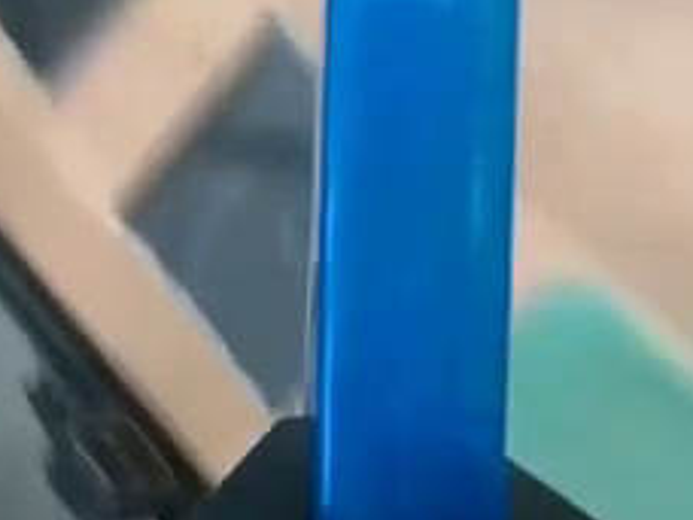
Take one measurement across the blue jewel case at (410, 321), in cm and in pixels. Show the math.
Physical size ≈ 1.4 cm
Endpoints: (317, 319), (506, 324)
Apparent size = √((506 - 317)² + (324 - 319)²) = 189 px
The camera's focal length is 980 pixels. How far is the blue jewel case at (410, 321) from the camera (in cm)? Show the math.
Depth = focal length · physical size / apparent size = 980 · 1.4 / 189 = 7.3 cm
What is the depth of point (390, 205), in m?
0.073
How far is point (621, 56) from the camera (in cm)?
38.7
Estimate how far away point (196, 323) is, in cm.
48.6
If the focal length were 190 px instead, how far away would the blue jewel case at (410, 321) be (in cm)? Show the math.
Depth = focal length · physical size / apparent size = 190 · 1.4 / 189 = 1.4 cm
